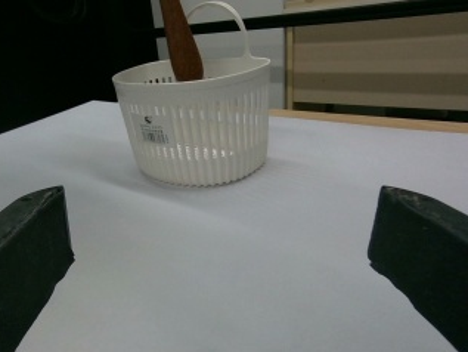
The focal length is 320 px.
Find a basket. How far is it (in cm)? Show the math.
Pixel: (195, 122)
Edges: (124, 118), (268, 77)
Size in pixels = sqrt((268 - 124)**2 + (118 - 77)**2) = 150 px
Physical size ~ 14.0 cm
Depth = focal length * physical size / size in pixels = 320 * 14.0 / 150 = 29.9 cm
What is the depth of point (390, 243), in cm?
8.2
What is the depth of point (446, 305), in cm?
6.9
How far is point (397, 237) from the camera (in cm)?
7.9
